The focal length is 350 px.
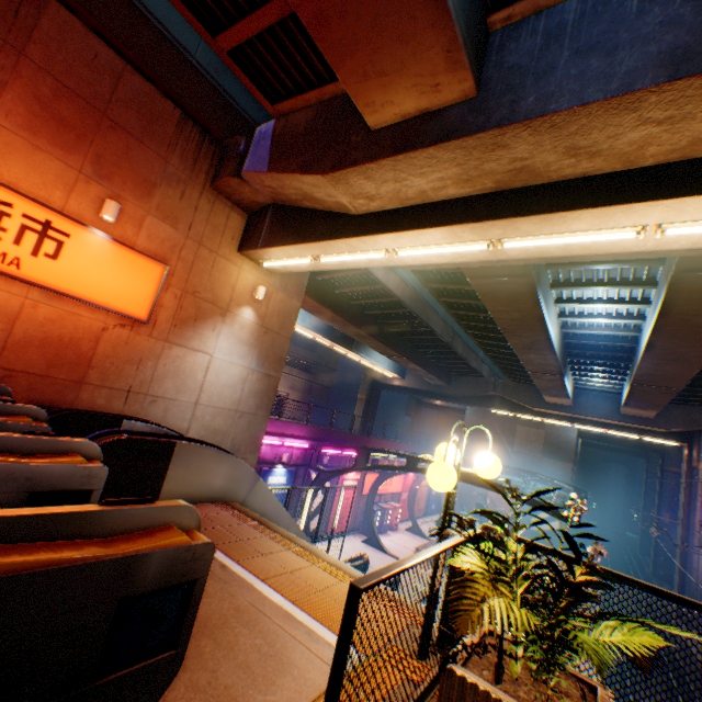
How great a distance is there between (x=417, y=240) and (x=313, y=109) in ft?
13.6

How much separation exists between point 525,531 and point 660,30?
147 ft

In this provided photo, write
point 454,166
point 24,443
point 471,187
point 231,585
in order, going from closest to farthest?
point 24,443 → point 231,585 → point 454,166 → point 471,187

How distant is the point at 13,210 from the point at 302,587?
8.65 meters

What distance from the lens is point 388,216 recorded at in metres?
8.08

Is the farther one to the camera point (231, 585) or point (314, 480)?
point (314, 480)

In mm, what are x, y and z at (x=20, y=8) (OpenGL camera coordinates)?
(-6448, 6683, -6844)

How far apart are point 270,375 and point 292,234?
5260mm

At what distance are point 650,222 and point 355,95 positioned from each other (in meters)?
5.46

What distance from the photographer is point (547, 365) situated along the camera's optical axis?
20.8 meters

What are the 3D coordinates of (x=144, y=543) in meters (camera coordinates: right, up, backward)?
(-1.16, -1.08, -1.97)

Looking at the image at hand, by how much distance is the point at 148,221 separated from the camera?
9039 millimetres

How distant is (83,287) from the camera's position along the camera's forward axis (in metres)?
7.91

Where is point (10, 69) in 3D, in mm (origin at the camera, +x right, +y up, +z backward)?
(-6606, 5458, -6809)

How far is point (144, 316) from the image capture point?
898cm

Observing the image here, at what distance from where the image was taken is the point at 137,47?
337 inches

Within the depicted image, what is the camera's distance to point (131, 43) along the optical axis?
8.44 metres

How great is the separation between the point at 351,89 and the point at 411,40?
1.37 meters

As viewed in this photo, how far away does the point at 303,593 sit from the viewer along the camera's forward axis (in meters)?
3.95

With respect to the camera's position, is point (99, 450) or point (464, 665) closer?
point (464, 665)

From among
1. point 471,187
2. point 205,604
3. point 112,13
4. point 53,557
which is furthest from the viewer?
point 112,13

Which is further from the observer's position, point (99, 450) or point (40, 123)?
point (40, 123)

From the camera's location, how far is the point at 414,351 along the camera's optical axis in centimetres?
3003
